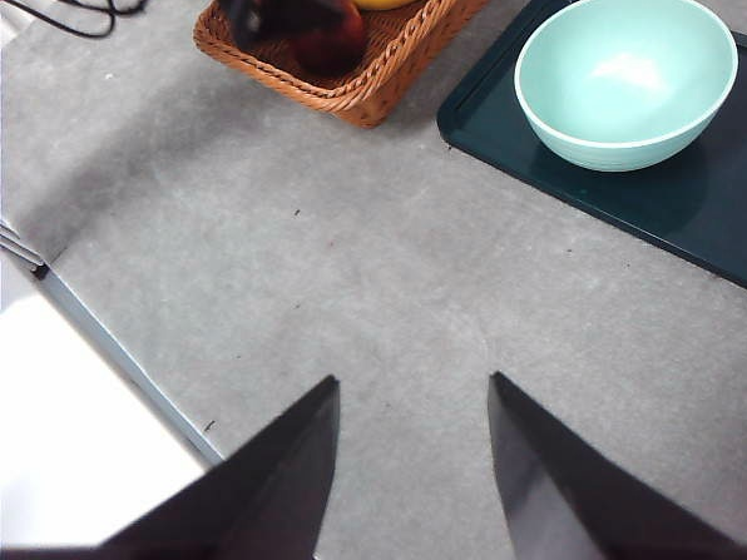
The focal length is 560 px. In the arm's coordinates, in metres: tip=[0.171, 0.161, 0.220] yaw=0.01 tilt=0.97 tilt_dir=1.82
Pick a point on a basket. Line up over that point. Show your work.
Basket: at (407, 36)
Where the gripper would land: (534, 518)
Gap right in the image ≈ -0.044 m
Gap up in the image ≈ 0.288 m
Image right, in the arm's axes = (cos(yaw), sin(yaw)) = (cos(0.01), sin(0.01)) = (1.000, 0.010)
Image up, in the arm's axes = (-sin(yaw), cos(yaw)) = (-0.010, 1.000)
Move = gap right * image right + gap up * image up = -0.044 * (1.000, 0.010) + 0.288 * (-0.010, 1.000) = (-0.047, 0.288) m
Target = tip + move = (0.171, 0.161) + (-0.047, 0.288) = (0.124, 0.449) m
Length of the move = sqrt((-0.047)^2 + 0.288^2) = 0.292 m
Lined up before the move (within 0.02 m)? 0.292 >= 0.02, so no
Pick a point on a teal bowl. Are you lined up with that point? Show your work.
Teal bowl: at (624, 74)
Where the gripper would land: (534, 518)
Gap right in the image ≈ 0.091 m
Gap up in the image ≈ 0.264 m
Image right, in the arm's axes = (cos(yaw), sin(yaw)) = (cos(0.01), sin(0.01)) = (1.000, 0.010)
Image up, in the arm's axes = (-sin(yaw), cos(yaw)) = (-0.010, 1.000)
Move = gap right * image right + gap up * image up = 0.091 * (1.000, 0.010) + 0.264 * (-0.010, 1.000) = (0.088, 0.265) m
Target = tip + move = (0.171, 0.161) + (0.088, 0.265) = (0.259, 0.426) m
Length of the move = sqrt(0.088^2 + 0.265^2) = 0.279 m
Lined up (within 0.02 m)? 0.279 >= 0.02, so no
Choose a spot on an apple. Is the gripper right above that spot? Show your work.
Apple: at (332, 49)
Where the gripper would land: (534, 518)
Gap right in the image ≈ -0.109 m
Gap up in the image ≈ 0.320 m
Image right, in the arm's axes = (cos(yaw), sin(yaw)) = (cos(0.01), sin(0.01)) = (1.000, 0.010)
Image up, in the arm's axes = (-sin(yaw), cos(yaw)) = (-0.010, 1.000)
Move = gap right * image right + gap up * image up = -0.109 * (1.000, 0.010) + 0.320 * (-0.010, 1.000) = (-0.112, 0.319) m
Target = tip + move = (0.171, 0.161) + (-0.112, 0.319) = (0.059, 0.480) m
Length of the move = sqrt((-0.112)^2 + 0.319^2) = 0.338 m
Lined up (within 0.02 m)? 0.338 >= 0.02, so no
